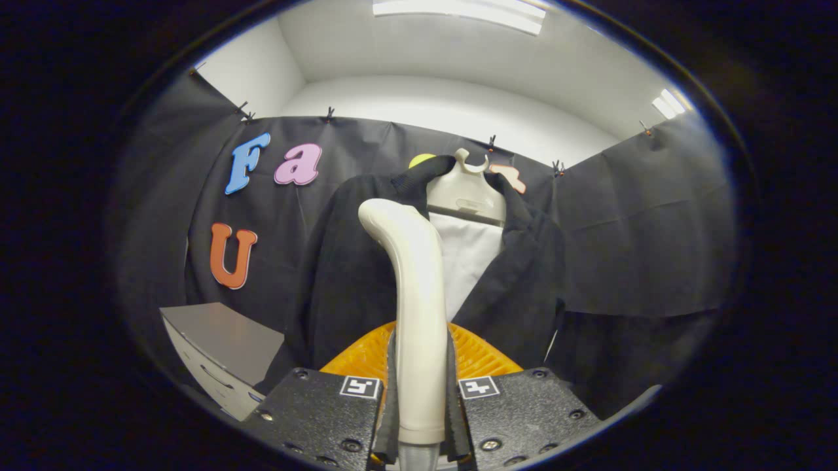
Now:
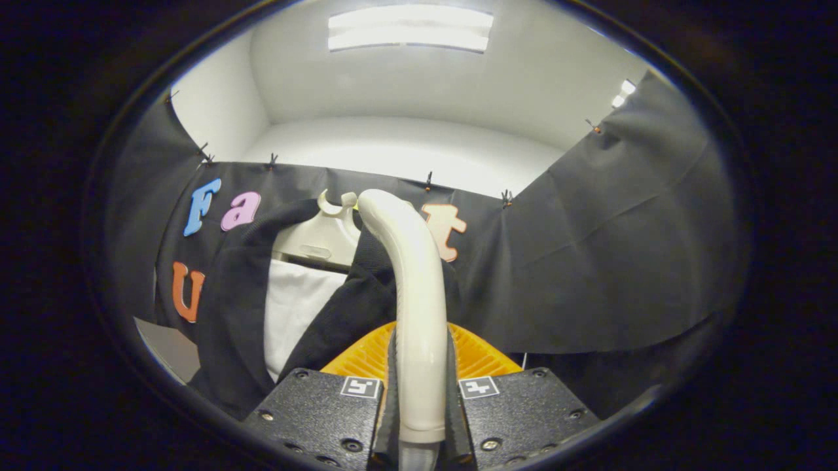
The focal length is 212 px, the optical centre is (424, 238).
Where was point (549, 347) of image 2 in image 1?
[587, 306]
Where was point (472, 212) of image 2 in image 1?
[529, 176]
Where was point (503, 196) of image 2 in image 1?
[554, 165]
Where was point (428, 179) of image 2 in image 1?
[491, 142]
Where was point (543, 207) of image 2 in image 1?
[594, 184]
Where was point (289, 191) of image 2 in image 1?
[354, 144]
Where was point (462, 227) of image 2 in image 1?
[522, 189]
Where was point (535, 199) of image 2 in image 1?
[586, 175]
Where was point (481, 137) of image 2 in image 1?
[532, 106]
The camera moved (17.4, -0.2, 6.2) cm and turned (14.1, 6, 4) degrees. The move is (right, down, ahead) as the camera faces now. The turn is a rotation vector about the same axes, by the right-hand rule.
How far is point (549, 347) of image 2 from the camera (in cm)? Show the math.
Same point in image 1: (587, 306)
Lens distortion: too large to triangulate
Depth by eye: about 45.5 cm
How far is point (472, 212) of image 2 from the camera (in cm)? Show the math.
Same point in image 1: (529, 176)
Lens distortion: too large to triangulate
Depth by eye: about 91.6 cm
